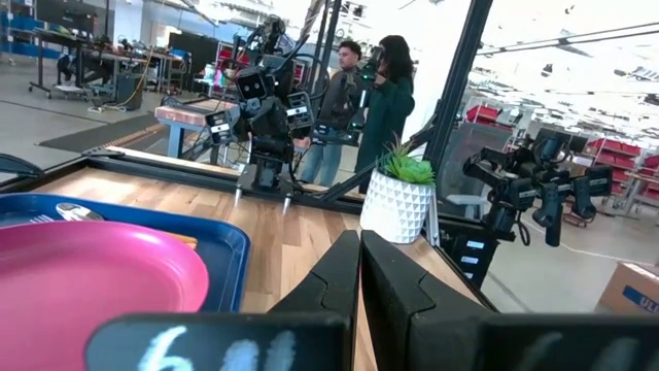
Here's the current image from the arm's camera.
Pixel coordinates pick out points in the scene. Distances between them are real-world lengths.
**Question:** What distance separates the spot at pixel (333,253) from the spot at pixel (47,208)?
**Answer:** 22.0 in

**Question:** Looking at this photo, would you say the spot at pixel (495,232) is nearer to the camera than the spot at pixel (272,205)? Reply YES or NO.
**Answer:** NO

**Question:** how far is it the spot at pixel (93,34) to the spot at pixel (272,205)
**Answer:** 203.5 in

